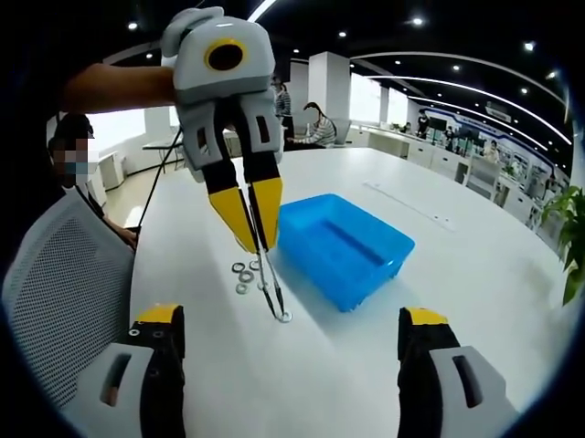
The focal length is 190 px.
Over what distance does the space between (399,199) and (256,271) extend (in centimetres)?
40.4

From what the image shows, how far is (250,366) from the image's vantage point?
0.14 meters

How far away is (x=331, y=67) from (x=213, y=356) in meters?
4.73

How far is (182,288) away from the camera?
0.664 feet

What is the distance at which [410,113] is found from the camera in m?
4.88

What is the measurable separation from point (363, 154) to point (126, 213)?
265.5 centimetres

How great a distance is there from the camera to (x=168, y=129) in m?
3.08

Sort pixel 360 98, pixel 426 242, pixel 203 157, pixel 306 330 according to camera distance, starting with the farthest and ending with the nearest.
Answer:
pixel 360 98 → pixel 426 242 → pixel 306 330 → pixel 203 157

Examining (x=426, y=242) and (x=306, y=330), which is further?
(x=426, y=242)

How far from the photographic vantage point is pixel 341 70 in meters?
3.27

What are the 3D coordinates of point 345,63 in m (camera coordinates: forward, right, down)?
(3.194, 1.213, -3.704)

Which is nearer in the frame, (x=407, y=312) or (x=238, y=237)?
(x=407, y=312)

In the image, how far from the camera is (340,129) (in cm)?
224.3

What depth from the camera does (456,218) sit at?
0.38 m

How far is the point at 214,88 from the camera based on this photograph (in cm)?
10.8

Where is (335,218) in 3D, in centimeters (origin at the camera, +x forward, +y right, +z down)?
(32.1, 7.2, -0.9)

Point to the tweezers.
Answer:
(278, 295)

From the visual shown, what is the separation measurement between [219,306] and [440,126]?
5354 mm
